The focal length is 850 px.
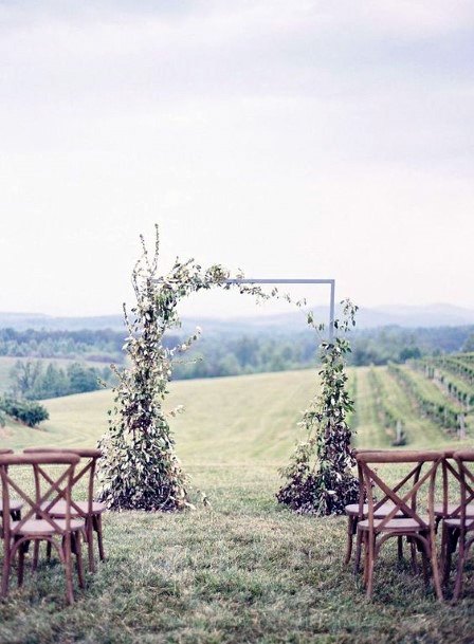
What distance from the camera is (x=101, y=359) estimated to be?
20203 mm

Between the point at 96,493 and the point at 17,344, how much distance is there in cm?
1084

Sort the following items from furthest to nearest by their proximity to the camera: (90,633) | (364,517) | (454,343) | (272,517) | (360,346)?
(360,346)
(454,343)
(272,517)
(364,517)
(90,633)

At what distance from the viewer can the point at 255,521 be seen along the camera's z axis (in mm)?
8852

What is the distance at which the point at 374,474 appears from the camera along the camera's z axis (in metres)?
6.02

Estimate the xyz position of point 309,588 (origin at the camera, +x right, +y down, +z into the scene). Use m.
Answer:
(0.53, 1.94, 6.19)

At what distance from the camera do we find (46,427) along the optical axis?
30250 millimetres

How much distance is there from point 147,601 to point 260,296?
16.8ft

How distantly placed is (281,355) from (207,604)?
64.0m

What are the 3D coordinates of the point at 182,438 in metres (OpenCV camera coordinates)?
(-3.08, 6.57, 48.09)

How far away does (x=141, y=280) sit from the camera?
398 inches

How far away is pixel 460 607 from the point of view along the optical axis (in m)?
5.76

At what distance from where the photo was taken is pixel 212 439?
47.4m

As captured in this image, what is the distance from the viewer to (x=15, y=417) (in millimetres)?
25969

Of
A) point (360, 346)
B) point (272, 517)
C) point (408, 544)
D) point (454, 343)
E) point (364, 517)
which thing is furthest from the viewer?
point (360, 346)

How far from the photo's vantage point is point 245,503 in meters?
10.4

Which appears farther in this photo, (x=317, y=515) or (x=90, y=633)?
(x=317, y=515)

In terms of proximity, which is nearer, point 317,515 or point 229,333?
point 317,515

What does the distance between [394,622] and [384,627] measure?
12 centimetres

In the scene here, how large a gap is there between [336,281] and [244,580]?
4.72 metres

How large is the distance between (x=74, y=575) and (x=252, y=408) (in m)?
49.3

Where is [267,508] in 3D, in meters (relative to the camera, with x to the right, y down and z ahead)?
(0.36, 2.20, 10.05)

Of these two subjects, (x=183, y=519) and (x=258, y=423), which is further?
(x=258, y=423)
